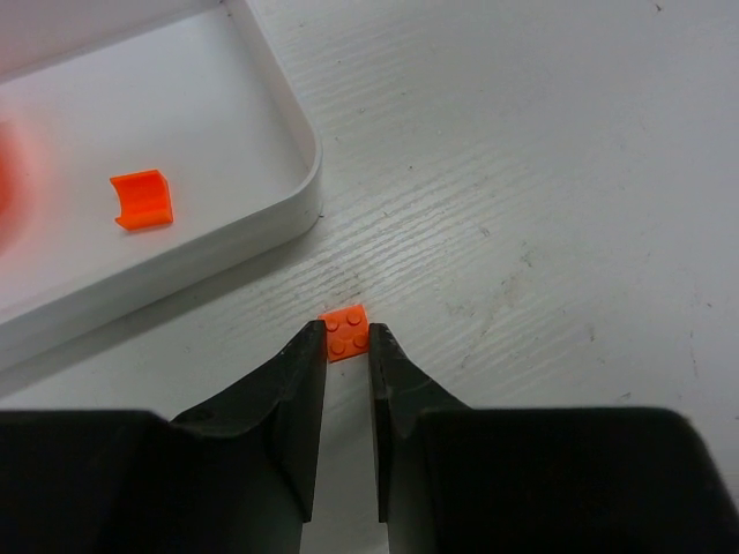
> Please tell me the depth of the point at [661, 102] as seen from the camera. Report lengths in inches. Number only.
7.2
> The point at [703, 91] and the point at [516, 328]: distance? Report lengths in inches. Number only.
5.2
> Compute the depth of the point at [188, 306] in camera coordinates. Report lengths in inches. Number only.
6.1
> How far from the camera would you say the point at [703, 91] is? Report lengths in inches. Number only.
7.3
